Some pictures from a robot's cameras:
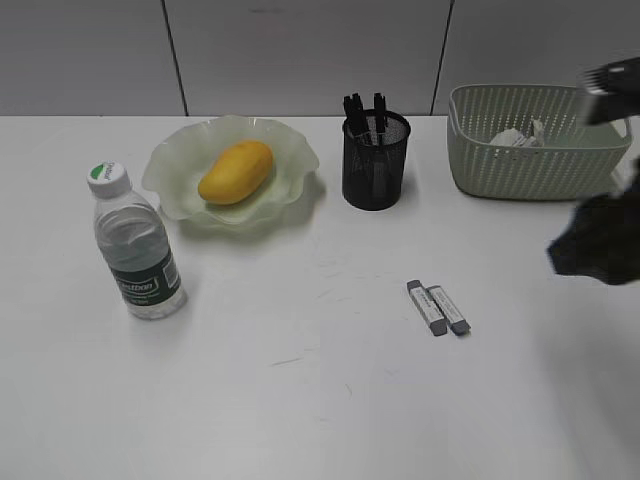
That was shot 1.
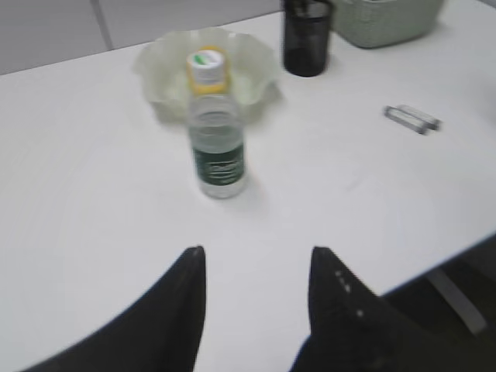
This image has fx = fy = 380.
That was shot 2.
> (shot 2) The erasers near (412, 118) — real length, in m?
I'd guess 0.075 metres.
